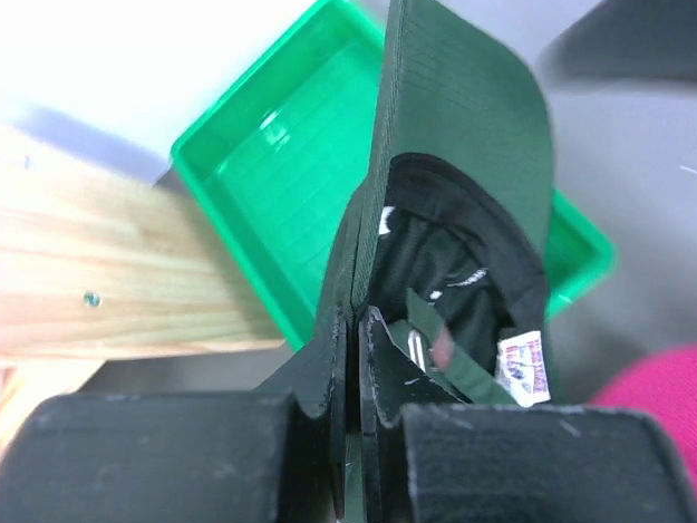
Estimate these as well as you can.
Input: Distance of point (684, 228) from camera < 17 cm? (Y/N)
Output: N
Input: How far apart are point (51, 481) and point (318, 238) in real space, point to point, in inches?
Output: roughly 16.9 in
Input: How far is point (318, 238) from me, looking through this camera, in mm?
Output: roughly 457 mm
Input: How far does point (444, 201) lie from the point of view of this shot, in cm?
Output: roughly 21.8 cm
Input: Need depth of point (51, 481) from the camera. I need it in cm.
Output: roughly 3.1 cm
